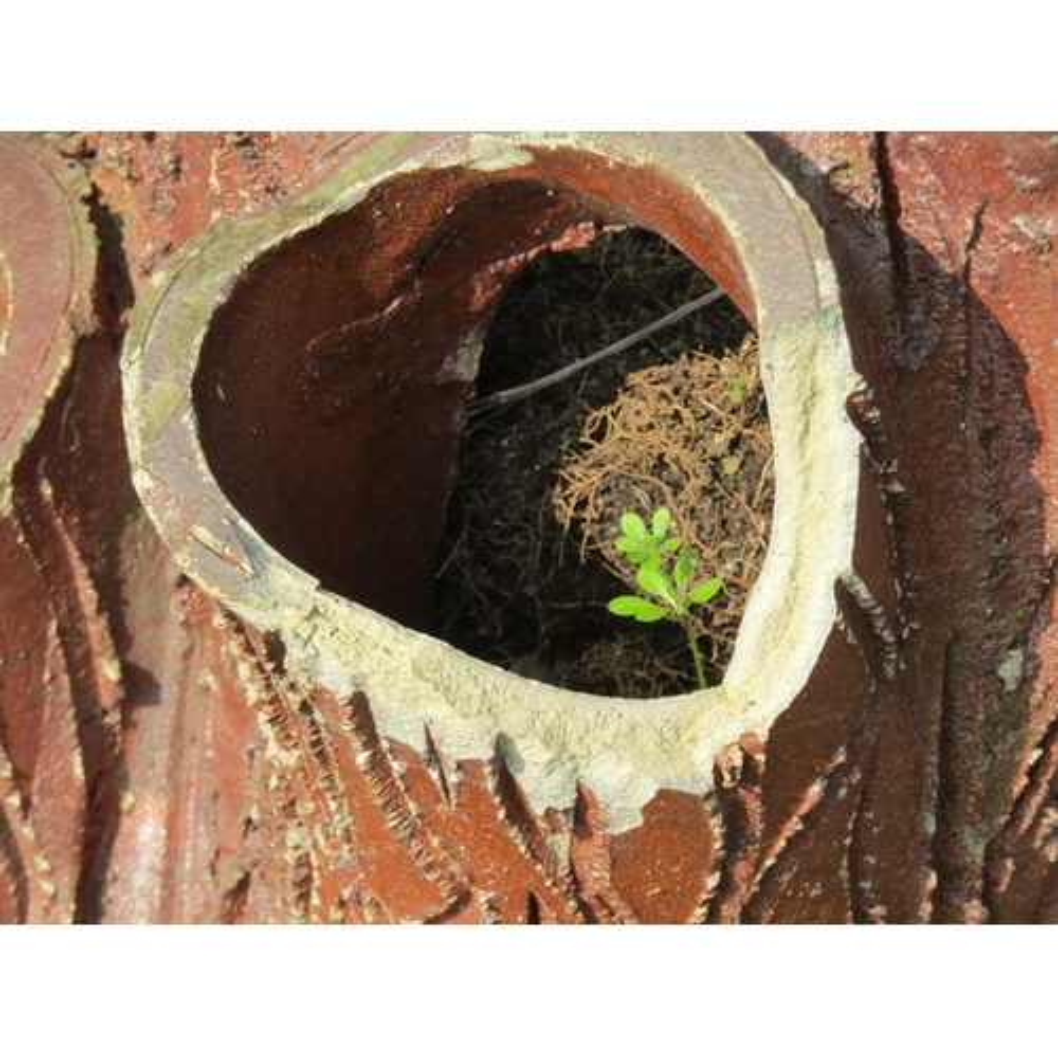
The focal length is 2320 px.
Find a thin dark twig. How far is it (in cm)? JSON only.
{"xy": [591, 358], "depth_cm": 62.7}
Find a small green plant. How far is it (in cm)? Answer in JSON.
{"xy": [663, 578], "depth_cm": 56.1}
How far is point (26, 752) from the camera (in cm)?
58.5
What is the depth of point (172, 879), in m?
0.597
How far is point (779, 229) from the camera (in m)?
0.494
